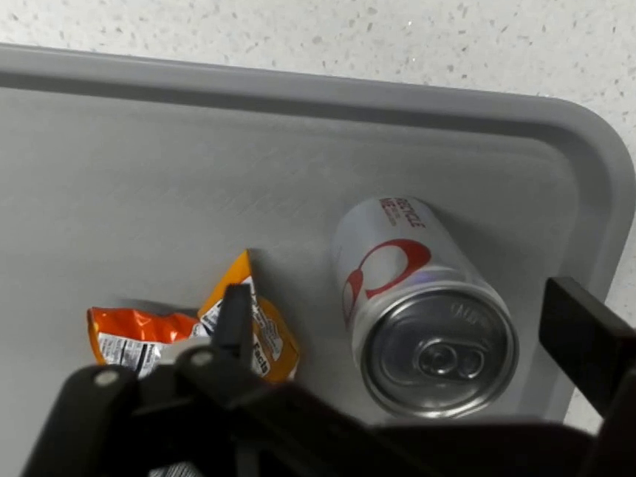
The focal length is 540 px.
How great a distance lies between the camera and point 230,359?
112mm

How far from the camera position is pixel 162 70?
0.229m

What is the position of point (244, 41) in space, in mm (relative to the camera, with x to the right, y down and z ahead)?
(-33, -89, 244)

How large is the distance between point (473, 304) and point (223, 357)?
0.097 metres

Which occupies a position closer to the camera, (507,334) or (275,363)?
(507,334)

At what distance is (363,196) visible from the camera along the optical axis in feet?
0.896

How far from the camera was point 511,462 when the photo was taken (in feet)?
0.281

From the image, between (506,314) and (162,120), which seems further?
(162,120)

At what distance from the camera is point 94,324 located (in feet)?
0.814

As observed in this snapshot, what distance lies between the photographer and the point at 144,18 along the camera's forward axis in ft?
0.778

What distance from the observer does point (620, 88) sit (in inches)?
10.42

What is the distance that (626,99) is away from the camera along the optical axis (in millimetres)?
267

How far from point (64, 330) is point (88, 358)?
2.1 centimetres

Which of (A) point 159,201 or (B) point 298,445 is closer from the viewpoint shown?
(B) point 298,445

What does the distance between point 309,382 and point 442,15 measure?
8.03 inches

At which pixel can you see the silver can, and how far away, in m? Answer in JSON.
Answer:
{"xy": [424, 314], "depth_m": 0.178}

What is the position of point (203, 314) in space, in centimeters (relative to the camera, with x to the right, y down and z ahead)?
(-5.3, 3.5, 24.8)

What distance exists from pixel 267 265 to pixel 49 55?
139 mm
